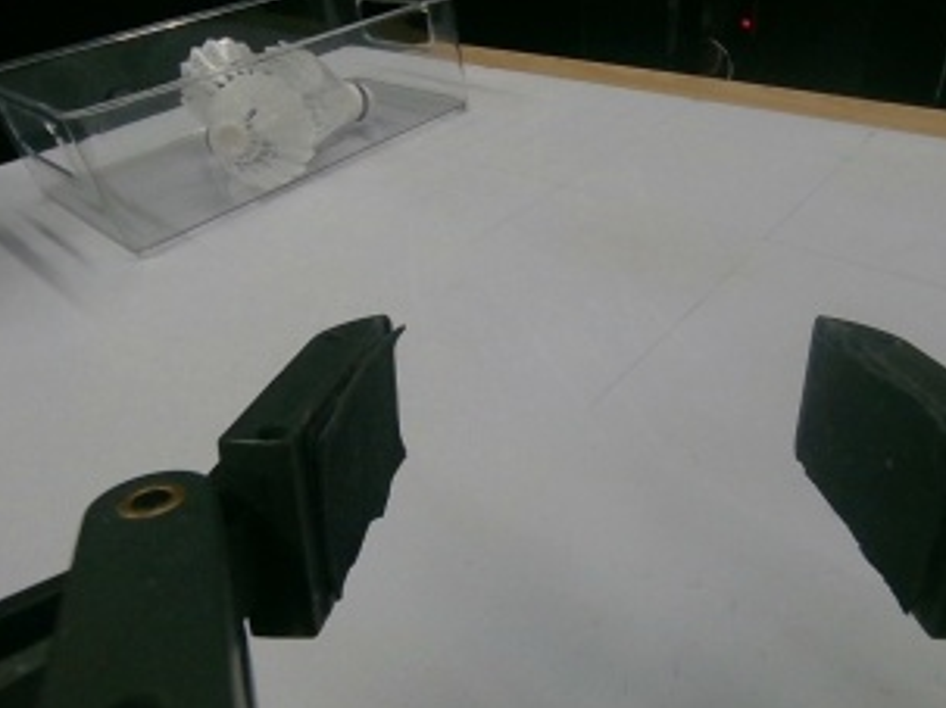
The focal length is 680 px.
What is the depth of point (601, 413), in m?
0.232
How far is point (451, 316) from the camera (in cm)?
28.6
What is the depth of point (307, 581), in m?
0.071
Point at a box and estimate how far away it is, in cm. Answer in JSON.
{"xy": [154, 120], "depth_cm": 32.8}
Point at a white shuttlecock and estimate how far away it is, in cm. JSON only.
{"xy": [257, 120], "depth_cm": 37.0}
